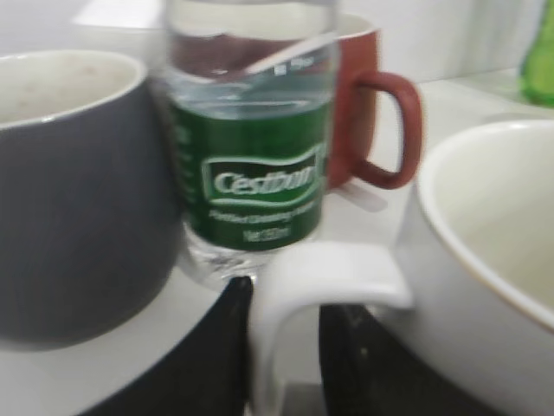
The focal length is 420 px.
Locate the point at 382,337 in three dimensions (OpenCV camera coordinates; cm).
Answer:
(2.1, 2.9, 8.5)

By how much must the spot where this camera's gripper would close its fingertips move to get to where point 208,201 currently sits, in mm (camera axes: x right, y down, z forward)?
(-27, -29, 29)

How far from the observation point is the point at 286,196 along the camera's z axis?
0.148 meters

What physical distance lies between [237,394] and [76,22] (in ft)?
0.557

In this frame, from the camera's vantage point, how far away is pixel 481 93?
37.3cm

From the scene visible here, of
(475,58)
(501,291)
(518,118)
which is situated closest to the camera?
(501,291)

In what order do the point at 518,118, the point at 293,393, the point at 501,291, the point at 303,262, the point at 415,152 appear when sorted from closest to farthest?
1. the point at 501,291
2. the point at 303,262
3. the point at 293,393
4. the point at 415,152
5. the point at 518,118

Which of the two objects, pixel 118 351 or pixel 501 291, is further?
pixel 118 351

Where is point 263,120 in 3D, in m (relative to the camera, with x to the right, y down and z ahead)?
(-0.004, -0.022, 0.132)

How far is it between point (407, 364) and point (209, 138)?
0.090m

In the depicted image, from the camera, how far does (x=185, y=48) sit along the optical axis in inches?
4.95

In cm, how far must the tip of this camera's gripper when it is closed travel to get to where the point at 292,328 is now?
4.3

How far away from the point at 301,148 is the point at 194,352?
8.0 centimetres

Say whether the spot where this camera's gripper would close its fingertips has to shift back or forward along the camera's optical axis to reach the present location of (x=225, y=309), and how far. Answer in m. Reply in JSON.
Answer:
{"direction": "back", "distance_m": 0.025}

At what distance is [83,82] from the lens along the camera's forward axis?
175 mm

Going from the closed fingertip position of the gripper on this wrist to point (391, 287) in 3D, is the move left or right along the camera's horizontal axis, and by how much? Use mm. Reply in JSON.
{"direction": "right", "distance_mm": 21}

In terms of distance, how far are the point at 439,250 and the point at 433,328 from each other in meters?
0.016

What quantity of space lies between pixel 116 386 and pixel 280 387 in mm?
54

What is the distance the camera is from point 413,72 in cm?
38.7

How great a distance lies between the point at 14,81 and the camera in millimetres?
172

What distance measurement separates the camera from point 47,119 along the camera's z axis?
4.58 inches

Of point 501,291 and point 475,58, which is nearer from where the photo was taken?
point 501,291

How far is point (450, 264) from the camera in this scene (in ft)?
0.249

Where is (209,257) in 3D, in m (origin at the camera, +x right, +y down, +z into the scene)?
(-0.027, 0.026, 0.167)

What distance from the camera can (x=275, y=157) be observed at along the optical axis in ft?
0.455

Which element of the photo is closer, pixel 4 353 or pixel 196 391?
pixel 196 391

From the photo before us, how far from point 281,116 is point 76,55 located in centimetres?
9.7
